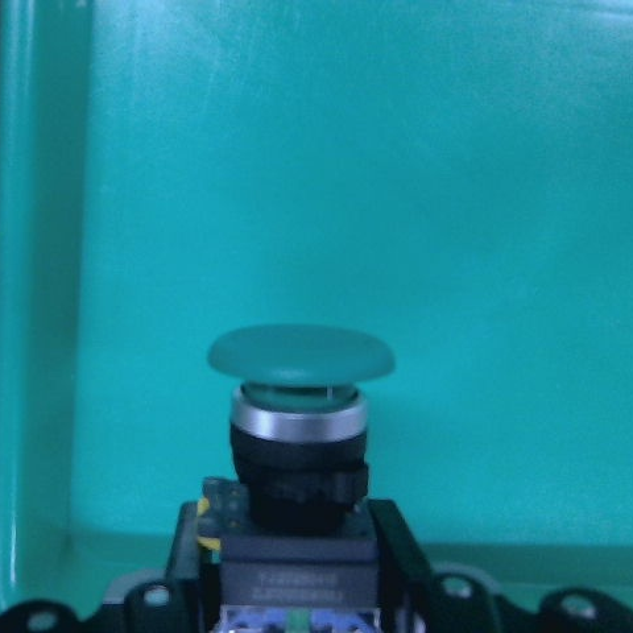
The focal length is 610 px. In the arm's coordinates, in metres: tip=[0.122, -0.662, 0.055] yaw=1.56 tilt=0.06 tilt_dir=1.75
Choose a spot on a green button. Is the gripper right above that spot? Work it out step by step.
Green button: at (264, 355)
Going straight down, the gripper lands at: (287, 537)
Gap right in the image ≈ -0.007 m
Gap up in the image ≈ 0.051 m
Image right, in the arm's axes = (cos(yaw), sin(yaw)) = (cos(1.56), sin(1.56)) = (0.011, 1.000)
Image up, in the arm's axes = (-sin(yaw), cos(yaw)) = (-1.000, 0.011)
Move = gap right * image right + gap up * image up = -0.007 * (0.011, 1.000) + 0.051 * (-1.000, 0.011) = (-0.051, -0.006) m
New position = tip + move = (0.122, -0.662) + (-0.051, -0.006) = (0.071, -0.668) m
Length of the move = sqrt((-0.051)^2 + (-0.006)^2) = 0.051 m
Lined up (within 0.02 m)? 0.051 >= 0.02, so no
